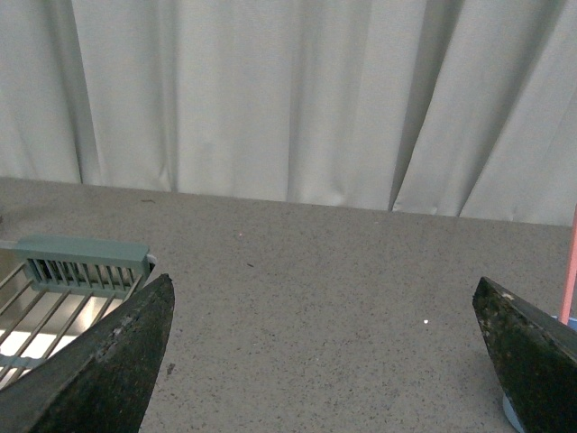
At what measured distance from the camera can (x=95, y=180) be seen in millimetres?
685

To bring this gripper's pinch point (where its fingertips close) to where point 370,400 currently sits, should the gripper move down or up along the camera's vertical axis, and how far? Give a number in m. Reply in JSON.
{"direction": "down", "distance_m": 0.159}

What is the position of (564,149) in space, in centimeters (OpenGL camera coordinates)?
(44.9, 11.8, -57.9)

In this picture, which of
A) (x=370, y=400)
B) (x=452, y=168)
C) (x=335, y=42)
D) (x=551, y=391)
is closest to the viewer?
(x=551, y=391)

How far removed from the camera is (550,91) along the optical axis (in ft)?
1.706

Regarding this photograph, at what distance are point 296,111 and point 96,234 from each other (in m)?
0.371

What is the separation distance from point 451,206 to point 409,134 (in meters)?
0.168

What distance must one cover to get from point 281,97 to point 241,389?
0.414 metres

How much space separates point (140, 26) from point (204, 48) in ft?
0.328

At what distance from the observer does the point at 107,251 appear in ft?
1.607

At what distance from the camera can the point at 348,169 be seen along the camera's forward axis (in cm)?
62.4

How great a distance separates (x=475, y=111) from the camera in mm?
561

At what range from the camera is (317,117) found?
0.581m

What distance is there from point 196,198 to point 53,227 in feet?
0.756

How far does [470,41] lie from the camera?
0.493 metres

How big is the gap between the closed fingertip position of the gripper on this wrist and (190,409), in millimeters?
308

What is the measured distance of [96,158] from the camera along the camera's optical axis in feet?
2.166

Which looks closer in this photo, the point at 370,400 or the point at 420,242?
the point at 370,400

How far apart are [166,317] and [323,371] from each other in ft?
1.079

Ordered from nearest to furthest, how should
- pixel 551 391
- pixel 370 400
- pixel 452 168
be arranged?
1. pixel 551 391
2. pixel 370 400
3. pixel 452 168

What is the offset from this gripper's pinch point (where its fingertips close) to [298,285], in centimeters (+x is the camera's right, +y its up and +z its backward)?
(0.6, -6.5, -39.1)

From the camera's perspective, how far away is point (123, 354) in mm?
75

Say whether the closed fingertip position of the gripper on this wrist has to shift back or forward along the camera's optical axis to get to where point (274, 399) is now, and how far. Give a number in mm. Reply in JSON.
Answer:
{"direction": "forward", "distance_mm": 256}

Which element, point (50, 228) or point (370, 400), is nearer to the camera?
point (370, 400)

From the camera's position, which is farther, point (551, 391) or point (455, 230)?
point (455, 230)

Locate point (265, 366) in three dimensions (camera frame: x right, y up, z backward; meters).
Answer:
(-0.024, -0.155, -0.386)

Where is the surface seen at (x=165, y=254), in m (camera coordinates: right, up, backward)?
(-0.180, -0.048, -0.528)
